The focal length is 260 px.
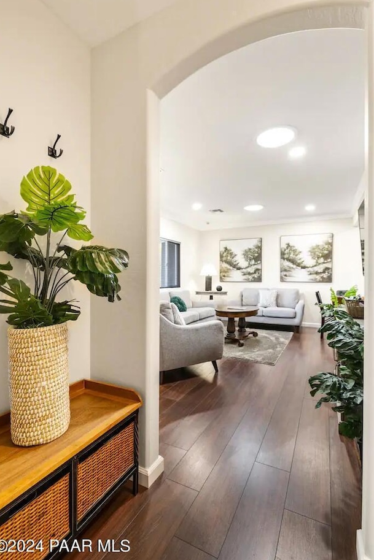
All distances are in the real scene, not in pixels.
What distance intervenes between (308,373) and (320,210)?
3.89 meters

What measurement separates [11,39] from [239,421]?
112 inches

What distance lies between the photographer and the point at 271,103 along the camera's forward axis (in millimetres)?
2269

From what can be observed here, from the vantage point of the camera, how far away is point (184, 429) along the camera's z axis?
2076mm

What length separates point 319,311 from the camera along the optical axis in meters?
6.24

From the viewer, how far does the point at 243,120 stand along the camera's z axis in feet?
8.28

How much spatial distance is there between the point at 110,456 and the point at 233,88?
2.64 meters

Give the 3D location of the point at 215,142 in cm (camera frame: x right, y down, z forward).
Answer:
(32, -154, 294)

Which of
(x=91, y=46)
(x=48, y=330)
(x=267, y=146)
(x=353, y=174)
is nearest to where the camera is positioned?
(x=48, y=330)

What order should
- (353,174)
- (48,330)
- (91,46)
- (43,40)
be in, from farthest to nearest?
(353,174) → (91,46) → (43,40) → (48,330)

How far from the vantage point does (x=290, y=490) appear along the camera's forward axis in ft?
4.86

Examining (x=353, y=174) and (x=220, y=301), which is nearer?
(x=353, y=174)

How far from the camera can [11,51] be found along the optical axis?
1284 millimetres

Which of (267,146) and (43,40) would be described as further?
(267,146)

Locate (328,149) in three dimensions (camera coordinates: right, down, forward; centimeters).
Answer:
(167, -154, 308)

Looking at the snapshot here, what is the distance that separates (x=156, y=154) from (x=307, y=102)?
5.32ft

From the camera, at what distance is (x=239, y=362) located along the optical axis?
3.68 m

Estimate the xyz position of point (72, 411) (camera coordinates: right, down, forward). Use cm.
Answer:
(-60, 68, 137)

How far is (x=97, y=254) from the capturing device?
1.07 metres

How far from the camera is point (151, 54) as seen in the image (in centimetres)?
148

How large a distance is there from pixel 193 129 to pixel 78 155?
151cm

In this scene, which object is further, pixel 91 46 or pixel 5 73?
pixel 91 46

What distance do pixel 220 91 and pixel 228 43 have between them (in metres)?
0.85
